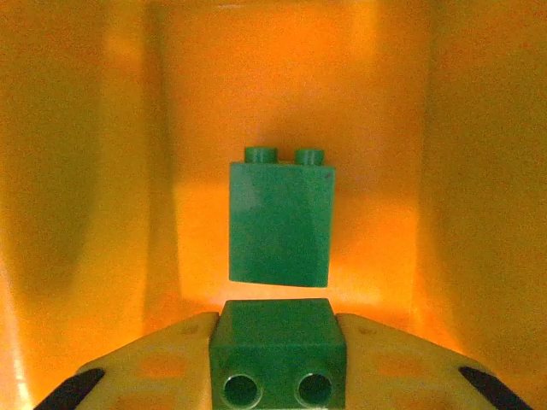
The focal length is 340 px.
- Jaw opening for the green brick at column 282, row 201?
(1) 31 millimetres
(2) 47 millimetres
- 1
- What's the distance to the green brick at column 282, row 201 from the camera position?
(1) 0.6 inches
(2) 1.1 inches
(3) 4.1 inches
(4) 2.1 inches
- 3
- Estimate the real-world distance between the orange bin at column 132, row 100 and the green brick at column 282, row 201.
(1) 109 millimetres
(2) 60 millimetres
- 2
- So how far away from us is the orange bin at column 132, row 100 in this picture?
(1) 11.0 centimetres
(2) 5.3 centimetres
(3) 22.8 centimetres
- 1
